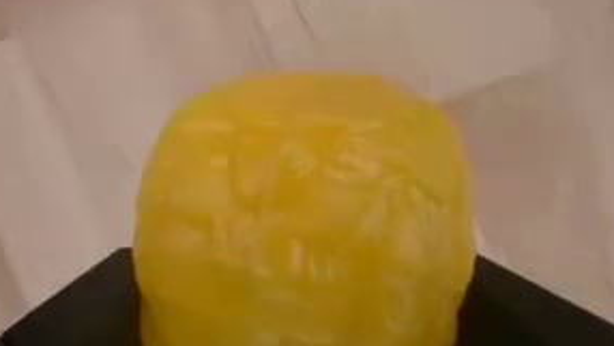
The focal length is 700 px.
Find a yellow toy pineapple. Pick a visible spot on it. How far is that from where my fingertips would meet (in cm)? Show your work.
Where the fingertips would meet: at (305, 277), depth ≈ 10.9 cm
Yellow toy pineapple: at (303, 271), depth ≈ 8.2 cm
Forward = object depth - fingertip depth = 8.2 - 10.9 = -2.7 cm
Right of the fingertips ≈ -0.3 cm
Down from the fingertips ≈ -0.5 cm
Straight-line distance = √(forward² + right² + down²) = √((-2.7)² + (-0.3)² + (-0.5)²) = 2.8 cm
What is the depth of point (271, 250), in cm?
8.2
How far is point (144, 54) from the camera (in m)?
0.261
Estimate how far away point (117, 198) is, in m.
0.272
